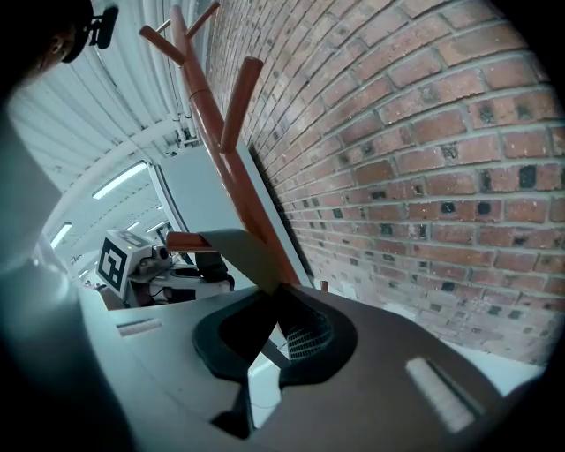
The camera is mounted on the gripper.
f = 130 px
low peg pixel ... (177, 241)
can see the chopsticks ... False.
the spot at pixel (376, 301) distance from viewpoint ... 19.8 inches.
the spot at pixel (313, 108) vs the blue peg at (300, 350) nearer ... Can't see any blue peg.
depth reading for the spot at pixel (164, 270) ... 6.0 inches.
